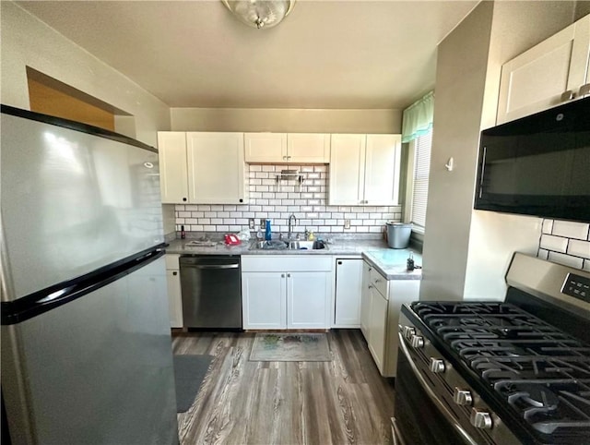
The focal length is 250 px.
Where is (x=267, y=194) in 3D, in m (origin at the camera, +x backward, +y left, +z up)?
(-3.08, 0.33, 0.34)

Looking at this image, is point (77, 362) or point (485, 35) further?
point (485, 35)

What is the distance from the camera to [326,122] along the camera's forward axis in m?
3.00

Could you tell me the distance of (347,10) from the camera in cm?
130

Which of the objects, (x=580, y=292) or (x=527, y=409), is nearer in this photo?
(x=527, y=409)

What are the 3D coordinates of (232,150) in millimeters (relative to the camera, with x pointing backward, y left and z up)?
(-2787, 688, 800)

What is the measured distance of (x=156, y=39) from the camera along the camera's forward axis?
1581 mm

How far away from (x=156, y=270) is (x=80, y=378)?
0.50m

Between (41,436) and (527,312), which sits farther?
(527,312)

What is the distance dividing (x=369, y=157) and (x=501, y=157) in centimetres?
179

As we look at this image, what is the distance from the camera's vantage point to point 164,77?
7.06 ft

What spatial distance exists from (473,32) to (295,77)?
1244 mm

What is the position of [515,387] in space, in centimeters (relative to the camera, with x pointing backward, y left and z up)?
(-71, -62, -47)

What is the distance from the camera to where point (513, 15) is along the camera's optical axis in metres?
1.15

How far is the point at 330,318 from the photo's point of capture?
271 centimetres

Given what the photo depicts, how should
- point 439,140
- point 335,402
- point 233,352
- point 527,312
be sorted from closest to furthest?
1. point 527,312
2. point 439,140
3. point 335,402
4. point 233,352

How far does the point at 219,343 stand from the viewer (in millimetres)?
2590

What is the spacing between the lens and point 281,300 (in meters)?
2.68

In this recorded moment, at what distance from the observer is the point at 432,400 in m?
0.93

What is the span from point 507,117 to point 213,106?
2737 millimetres

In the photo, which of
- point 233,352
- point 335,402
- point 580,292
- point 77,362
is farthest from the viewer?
point 233,352

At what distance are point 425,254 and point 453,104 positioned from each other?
36.6 inches

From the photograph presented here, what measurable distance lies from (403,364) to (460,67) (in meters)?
1.58
